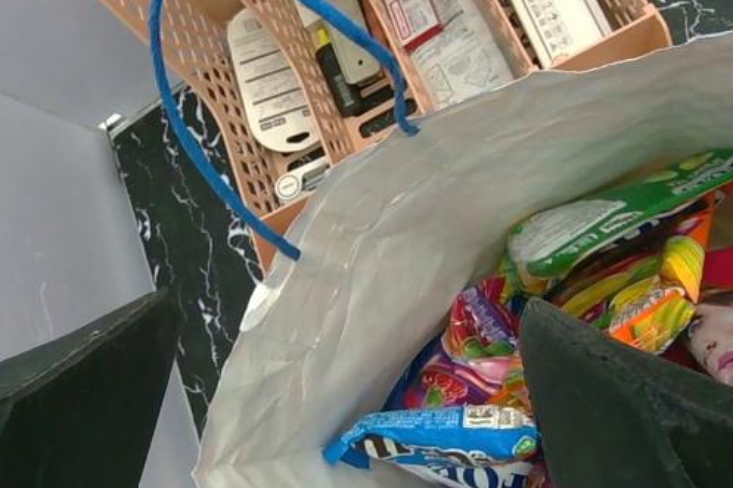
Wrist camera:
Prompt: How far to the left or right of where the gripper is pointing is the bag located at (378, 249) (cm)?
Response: Right by 1.5 centimetres

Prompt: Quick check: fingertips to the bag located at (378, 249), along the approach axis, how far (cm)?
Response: 10.5 centimetres

